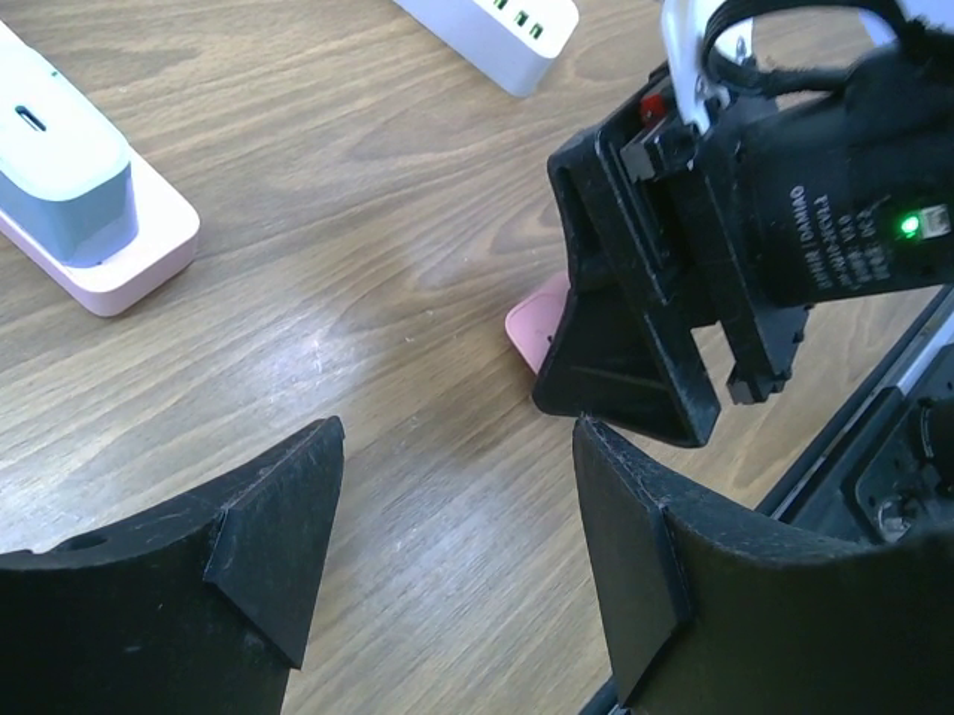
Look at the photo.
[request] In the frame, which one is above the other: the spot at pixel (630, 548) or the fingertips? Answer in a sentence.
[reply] In the frame, the fingertips are above the spot at pixel (630, 548).
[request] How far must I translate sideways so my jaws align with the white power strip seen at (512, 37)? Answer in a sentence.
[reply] To be in line with the white power strip seen at (512, 37), the fingertips should slide 2.2 centimeters to the right.
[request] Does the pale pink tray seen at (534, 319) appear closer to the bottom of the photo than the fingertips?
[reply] No.
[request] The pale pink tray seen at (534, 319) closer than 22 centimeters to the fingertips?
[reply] yes
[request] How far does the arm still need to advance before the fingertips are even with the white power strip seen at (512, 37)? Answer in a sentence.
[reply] In the gripper's forward direction, the gap from the tips to the white power strip seen at (512, 37) measures 21.8 centimeters.
